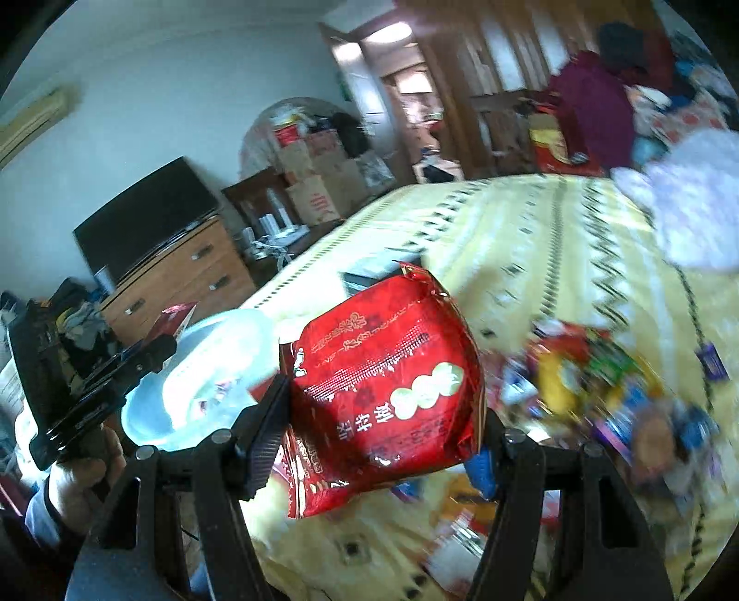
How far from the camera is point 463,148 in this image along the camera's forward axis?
5.919 ft

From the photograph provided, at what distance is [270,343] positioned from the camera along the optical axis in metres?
0.42

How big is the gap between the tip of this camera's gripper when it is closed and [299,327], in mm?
549

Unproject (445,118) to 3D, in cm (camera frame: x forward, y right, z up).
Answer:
(174.9, 58.4, 143.4)

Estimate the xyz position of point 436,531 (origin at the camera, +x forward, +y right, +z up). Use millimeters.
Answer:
(233, 76, -246)

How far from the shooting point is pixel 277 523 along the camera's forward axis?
27.7 cm

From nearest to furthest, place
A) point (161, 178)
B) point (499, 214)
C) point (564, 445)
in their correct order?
1. point (564, 445)
2. point (499, 214)
3. point (161, 178)

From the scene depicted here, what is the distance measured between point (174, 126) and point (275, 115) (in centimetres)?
74.0

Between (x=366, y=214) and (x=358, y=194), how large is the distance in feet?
2.73

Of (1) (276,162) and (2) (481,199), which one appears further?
(1) (276,162)

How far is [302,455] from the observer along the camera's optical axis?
0.10 meters

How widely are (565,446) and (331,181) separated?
1.82 m

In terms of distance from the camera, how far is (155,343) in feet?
0.60

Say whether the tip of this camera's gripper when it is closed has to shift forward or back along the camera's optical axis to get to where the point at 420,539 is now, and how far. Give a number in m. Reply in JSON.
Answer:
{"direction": "forward", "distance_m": 0.102}

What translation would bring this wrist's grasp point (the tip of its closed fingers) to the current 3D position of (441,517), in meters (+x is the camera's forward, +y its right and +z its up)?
(0.117, 0.081, -0.198)

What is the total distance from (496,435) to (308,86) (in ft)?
9.15

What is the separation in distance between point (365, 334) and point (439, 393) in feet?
0.12

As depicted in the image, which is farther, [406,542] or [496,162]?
[496,162]

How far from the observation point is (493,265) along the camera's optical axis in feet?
1.95

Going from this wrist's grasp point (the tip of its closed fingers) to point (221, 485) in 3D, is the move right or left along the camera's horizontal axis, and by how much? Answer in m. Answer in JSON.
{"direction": "left", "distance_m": 0.036}

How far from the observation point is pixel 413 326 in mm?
91

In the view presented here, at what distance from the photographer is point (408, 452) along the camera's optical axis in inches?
2.98

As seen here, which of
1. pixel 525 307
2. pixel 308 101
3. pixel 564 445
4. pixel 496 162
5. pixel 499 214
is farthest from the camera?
pixel 308 101

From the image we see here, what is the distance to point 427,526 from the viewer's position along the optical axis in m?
0.24

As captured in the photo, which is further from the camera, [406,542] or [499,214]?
[499,214]

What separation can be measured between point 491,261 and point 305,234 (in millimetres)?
1386

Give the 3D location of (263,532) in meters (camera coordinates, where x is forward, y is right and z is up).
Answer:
(0.267, -0.137, -0.296)
